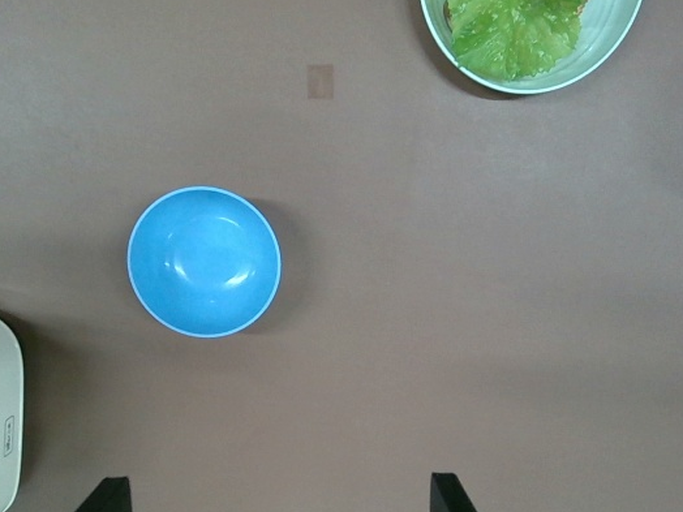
Question: Find the gripper-frame vertical offset from the pointing axis to the blue bowl located at (202, 258). Use cm. Answer in JSON. Positive means down.
Answer: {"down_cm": -6.7}

Question: How far does the TCP still need to travel forward to reach the level of the blue bowl located at (202, 258) (cm)? Answer in JSON.
Answer: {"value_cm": 33.7}

Question: Which way, and how far, should the hand shift sideways to be centered on the blue bowl located at (202, 258) (cm)? Answer in JSON. Positive means right.
Answer: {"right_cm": -10.1}

